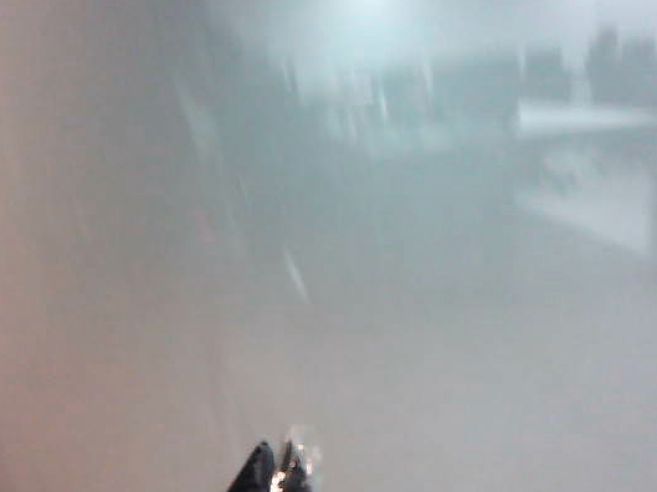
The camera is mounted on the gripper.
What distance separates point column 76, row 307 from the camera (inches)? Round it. Around 14 in
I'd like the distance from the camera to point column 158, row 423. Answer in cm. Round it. Around 39 cm
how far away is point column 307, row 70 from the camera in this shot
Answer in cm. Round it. Around 33 cm
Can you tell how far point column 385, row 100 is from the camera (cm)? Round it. Around 33 cm
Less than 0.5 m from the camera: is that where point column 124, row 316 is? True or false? True
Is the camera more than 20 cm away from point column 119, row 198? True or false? True
